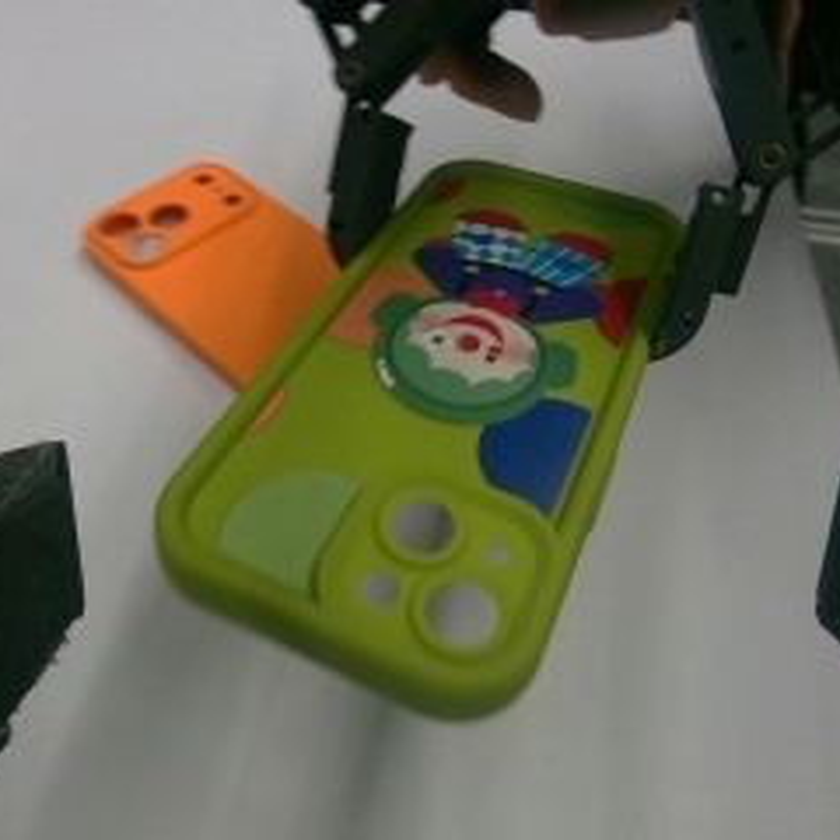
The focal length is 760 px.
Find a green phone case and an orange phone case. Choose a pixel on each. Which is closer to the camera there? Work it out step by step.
Green phone case: pixel (435, 428), depth ~ 15.7 cm
Orange phone case: pixel (211, 264), depth ~ 30.3 cm
Depths: 15.7 < 30.3
Closer to the camera: green phone case
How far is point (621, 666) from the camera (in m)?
0.220
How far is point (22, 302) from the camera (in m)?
0.305
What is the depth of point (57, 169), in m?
0.356
